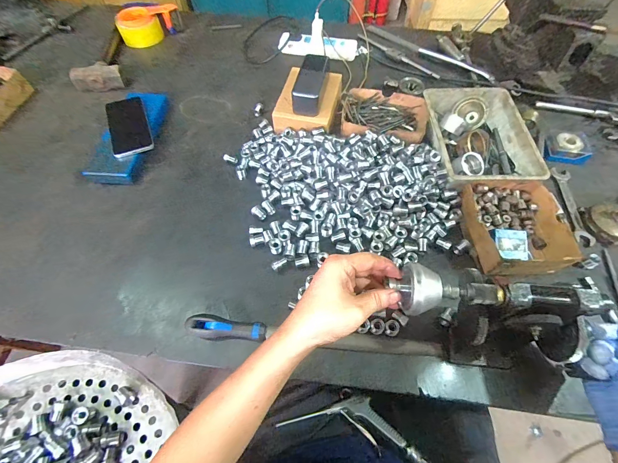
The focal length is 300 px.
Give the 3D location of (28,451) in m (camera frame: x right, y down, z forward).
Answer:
(-0.369, 0.290, 0.394)

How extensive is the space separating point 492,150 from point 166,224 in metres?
0.647

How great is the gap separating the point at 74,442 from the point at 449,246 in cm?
61.4

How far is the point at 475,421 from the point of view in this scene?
48.8cm

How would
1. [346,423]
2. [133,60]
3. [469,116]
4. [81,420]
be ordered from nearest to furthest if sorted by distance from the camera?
[81,420] → [346,423] → [469,116] → [133,60]

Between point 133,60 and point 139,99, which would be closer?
point 139,99

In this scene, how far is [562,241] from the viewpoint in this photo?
481mm

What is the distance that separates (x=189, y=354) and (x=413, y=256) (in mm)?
374

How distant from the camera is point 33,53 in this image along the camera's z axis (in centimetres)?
88.6

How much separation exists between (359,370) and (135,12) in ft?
3.400

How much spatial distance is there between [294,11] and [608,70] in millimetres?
1784

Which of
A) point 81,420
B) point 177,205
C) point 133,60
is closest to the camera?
point 81,420

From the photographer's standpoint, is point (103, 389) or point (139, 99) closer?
point (103, 389)

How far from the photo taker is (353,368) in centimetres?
41.9

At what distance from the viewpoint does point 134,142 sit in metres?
0.626

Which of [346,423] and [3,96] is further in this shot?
[3,96]

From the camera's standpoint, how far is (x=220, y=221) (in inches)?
21.87

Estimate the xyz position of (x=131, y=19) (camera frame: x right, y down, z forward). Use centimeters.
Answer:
(-48.5, -57.8, 81.6)

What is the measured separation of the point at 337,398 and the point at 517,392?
27.7 cm

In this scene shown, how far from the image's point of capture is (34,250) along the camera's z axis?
547 millimetres

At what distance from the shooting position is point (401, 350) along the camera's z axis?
1.391ft

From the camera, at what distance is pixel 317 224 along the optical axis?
0.523 meters

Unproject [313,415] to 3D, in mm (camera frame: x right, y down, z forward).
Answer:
(7, 310, 502)
